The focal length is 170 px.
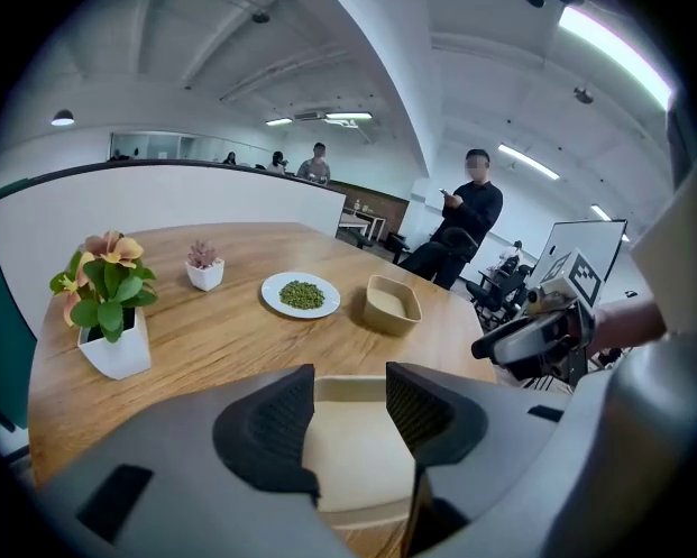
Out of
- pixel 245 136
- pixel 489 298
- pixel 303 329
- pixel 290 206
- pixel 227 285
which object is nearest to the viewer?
pixel 303 329

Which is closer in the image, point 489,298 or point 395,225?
point 489,298

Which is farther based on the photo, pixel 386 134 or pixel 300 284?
pixel 386 134

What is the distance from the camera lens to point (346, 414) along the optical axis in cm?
15.5

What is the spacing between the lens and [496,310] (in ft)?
6.58

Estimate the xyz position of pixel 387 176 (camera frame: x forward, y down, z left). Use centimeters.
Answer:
(417.3, -279.9, -107.3)

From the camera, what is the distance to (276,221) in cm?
85.0

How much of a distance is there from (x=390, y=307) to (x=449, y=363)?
18.1 cm

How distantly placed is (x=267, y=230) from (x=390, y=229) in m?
4.42

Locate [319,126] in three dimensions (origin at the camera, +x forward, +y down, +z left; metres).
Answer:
(4.313, -4.899, 0.929)

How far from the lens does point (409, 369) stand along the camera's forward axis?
0.270ft

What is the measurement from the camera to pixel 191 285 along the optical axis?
9.82 inches

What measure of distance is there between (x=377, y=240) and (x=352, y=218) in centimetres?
287.1

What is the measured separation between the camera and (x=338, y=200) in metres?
1.21

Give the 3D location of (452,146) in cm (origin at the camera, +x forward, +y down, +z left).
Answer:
(309.8, -321.1, -251.8)

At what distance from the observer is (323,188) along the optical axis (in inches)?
40.38

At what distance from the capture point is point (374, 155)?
4.13 meters

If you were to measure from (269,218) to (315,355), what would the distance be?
80.2 centimetres

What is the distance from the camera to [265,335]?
0.739ft

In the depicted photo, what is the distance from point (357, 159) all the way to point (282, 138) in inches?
118.91

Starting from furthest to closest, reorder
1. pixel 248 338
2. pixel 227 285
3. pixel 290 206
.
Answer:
pixel 290 206 > pixel 227 285 > pixel 248 338

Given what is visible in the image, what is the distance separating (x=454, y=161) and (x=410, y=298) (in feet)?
15.43

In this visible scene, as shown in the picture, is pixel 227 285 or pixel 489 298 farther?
pixel 489 298
